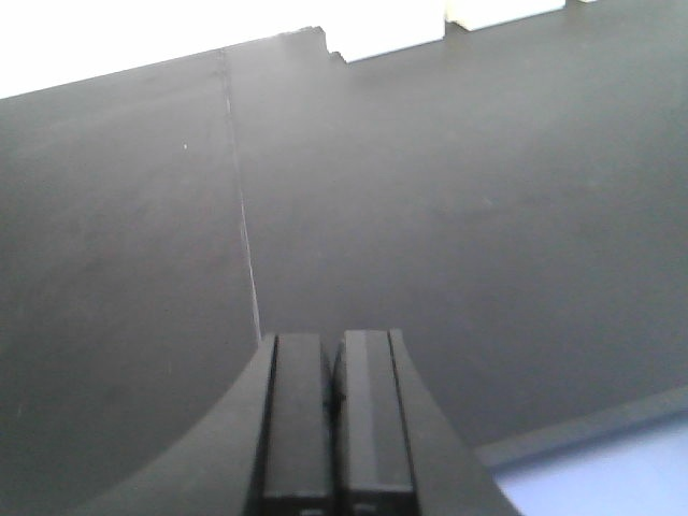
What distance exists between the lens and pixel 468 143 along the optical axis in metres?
0.453

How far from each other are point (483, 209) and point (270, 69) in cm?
41.7

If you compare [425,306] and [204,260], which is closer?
[425,306]

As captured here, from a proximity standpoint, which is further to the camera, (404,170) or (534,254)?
(404,170)

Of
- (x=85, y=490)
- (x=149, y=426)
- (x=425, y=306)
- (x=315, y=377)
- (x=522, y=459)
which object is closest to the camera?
(x=315, y=377)

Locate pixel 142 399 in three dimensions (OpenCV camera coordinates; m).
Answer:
(-0.105, 0.092, 0.295)

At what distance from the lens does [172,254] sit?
0.398m

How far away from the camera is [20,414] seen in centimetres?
30.1

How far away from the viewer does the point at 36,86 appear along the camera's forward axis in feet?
2.594

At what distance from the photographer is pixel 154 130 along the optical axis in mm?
596

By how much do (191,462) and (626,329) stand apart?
268mm

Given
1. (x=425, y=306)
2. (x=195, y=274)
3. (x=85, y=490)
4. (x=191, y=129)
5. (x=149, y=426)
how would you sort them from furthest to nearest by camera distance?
(x=191, y=129), (x=195, y=274), (x=425, y=306), (x=149, y=426), (x=85, y=490)

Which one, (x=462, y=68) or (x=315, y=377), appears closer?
(x=315, y=377)

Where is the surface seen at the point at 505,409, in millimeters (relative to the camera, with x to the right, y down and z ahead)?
(83, 84, 256)

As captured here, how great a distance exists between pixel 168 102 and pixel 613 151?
49.6cm

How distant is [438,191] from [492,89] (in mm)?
183

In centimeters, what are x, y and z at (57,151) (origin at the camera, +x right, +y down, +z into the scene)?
(-30.6, -9.3, 59.7)

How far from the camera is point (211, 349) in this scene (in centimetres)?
31.6

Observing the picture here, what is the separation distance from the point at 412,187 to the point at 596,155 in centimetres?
14.0

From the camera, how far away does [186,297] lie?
1.168 feet

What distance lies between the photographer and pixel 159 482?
0.231ft

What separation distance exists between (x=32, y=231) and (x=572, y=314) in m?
0.426

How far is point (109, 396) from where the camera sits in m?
0.301
